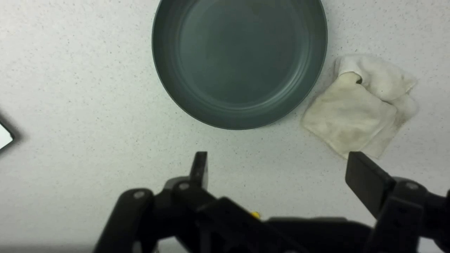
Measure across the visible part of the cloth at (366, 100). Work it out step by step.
Actual size ≈ 17.3 cm
Endpoints: (336, 152), (390, 63)
Apparent size = √((390 - 336)² + (152 - 63)²) = 104 px
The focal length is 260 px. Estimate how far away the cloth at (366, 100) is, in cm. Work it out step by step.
Distance = focal length · actual size / apparent size = 260 · 17.3 / 104 = 43.2 cm
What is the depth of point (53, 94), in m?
0.439
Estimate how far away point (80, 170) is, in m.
0.502
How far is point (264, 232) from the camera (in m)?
0.080
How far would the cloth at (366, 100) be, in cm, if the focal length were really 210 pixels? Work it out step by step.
Distance = focal length · actual size / apparent size = 210 · 17.3 / 104 = 34.9 cm
